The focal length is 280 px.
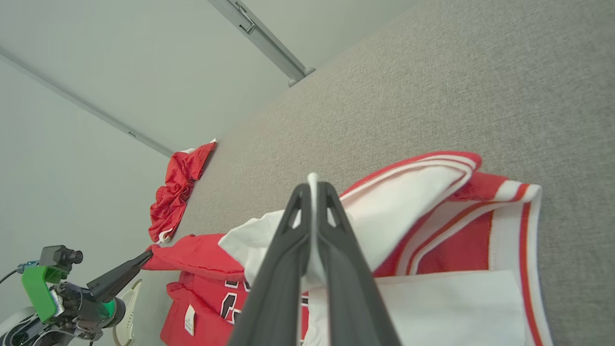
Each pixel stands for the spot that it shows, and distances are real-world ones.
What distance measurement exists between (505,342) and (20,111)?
158.9 centimetres

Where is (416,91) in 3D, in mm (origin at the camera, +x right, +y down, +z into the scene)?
(100, -74, 257)

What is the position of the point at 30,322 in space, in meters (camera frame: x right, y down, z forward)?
(-0.379, 0.206, 0.363)

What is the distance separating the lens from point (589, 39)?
0.565ft

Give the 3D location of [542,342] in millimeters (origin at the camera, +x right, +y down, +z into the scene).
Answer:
(108, 79, 127)

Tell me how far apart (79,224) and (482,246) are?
1.57 meters

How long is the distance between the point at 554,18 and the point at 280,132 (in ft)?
1.03

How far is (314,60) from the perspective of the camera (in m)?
0.80

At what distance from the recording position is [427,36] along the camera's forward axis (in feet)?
0.96

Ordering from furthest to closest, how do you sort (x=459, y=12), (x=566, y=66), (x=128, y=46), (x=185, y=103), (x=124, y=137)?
(x=124, y=137) → (x=185, y=103) → (x=128, y=46) → (x=459, y=12) → (x=566, y=66)

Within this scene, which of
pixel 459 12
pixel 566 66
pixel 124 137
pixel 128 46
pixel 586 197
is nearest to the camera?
pixel 586 197

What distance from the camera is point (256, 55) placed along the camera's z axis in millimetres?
818

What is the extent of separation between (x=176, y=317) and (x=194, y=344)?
0.228 ft

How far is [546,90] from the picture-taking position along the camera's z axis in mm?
177

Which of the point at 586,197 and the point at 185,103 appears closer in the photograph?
the point at 586,197

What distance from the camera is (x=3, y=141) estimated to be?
3.458 ft

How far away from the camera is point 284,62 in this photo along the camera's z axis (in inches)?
32.37

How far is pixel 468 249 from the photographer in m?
0.17

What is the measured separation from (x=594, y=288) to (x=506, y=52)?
6.71 inches

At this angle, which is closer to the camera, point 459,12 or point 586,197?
point 586,197

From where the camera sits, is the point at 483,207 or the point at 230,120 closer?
the point at 483,207

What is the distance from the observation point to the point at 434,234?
0.18 metres

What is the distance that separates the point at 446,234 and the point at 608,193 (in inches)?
3.14
